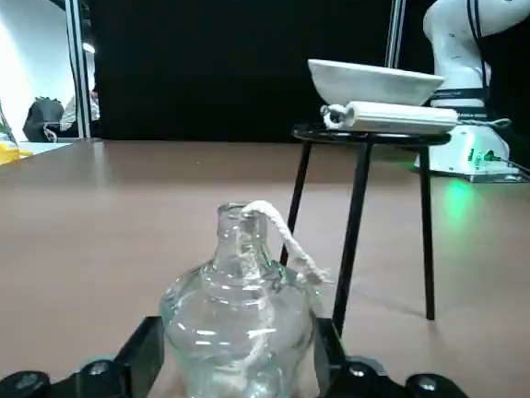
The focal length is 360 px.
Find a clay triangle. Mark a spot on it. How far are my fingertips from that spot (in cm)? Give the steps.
Where the fingertips would meet: at (239, 329), depth ~ 15.6 cm
Clay triangle: at (399, 117), depth ~ 15.1 cm
Forward = object depth - fingertip depth = 15.1 - 15.6 = -0.5 cm
Right of the fingertips ~ 6.8 cm
Down from the fingertips ~ -9.1 cm
Straight-line distance = sqrt(forward**2 + right**2 + down**2) = sqrt((-0.5)**2 + 6.8**2 + (-9.1)**2) = 11.4 cm
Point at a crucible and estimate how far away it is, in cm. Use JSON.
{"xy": [373, 82], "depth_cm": 14.7}
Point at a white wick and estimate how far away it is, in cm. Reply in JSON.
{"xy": [287, 235], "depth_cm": 16.5}
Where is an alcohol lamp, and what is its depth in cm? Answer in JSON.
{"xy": [241, 332], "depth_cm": 14.3}
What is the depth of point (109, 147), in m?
1.127
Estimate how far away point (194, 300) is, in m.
0.151
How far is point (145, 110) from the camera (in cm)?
131.6
